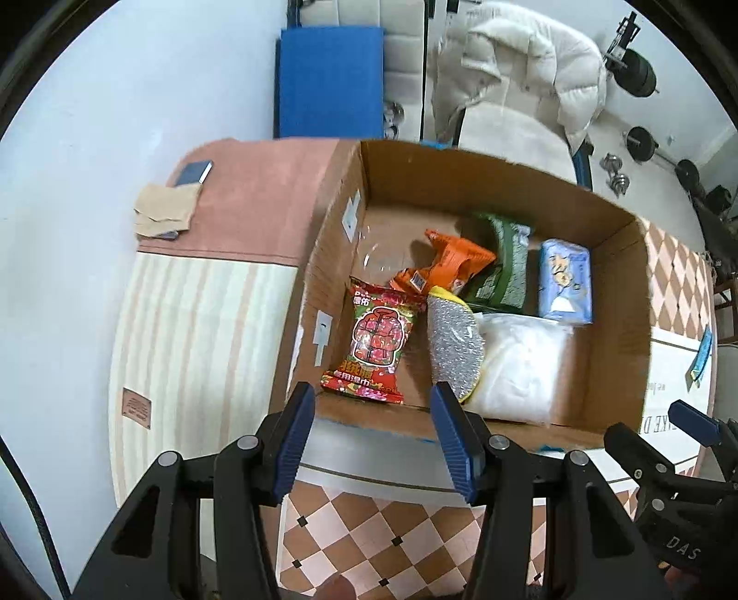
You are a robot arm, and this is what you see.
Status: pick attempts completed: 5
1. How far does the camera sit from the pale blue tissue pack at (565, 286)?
26.5 centimetres
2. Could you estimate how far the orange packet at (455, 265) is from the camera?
25.3 centimetres
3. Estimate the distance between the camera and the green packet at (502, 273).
26.1 centimetres
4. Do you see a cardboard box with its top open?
Yes, there is an open cardboard box on the table.
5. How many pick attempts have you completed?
I have completed 5 pick attempts.
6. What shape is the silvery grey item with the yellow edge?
It is a long oval.
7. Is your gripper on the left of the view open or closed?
It is open, with a wide gap between its fingers.
